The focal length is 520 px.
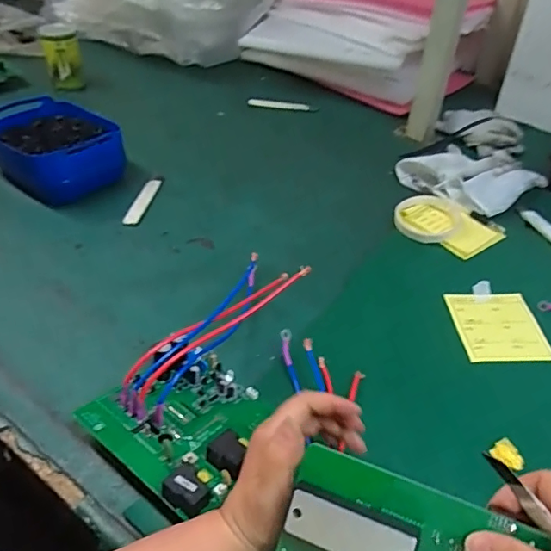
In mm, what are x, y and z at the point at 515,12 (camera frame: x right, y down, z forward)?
(502, -550, 1102)

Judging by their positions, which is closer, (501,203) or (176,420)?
(176,420)

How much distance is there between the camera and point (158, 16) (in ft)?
3.595

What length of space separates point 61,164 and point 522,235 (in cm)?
65.6

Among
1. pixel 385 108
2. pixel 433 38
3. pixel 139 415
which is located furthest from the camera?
pixel 385 108

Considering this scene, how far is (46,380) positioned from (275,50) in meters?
0.807

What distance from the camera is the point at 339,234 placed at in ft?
2.291

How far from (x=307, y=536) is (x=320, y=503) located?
23mm

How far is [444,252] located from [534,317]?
0.136m

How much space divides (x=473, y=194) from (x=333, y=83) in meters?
0.460

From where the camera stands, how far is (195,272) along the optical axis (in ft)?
2.163

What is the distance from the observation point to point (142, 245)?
70.8cm

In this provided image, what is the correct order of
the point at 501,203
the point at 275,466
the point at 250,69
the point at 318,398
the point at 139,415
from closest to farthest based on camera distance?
the point at 275,466, the point at 318,398, the point at 139,415, the point at 501,203, the point at 250,69

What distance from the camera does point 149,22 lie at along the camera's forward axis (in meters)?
1.135

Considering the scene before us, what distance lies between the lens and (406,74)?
40.53 inches

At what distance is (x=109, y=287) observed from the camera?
648 millimetres

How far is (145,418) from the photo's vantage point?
1.533 feet

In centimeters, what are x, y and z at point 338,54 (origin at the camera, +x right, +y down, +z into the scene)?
(12.4, -43.1, 103.0)

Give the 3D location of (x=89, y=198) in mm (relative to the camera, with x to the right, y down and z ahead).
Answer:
(-278, -115, 786)

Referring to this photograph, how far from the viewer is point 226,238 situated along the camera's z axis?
2.334 ft

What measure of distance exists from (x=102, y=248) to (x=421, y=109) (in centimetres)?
59.7

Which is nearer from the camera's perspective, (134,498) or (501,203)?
(134,498)

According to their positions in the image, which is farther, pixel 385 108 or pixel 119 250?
pixel 385 108
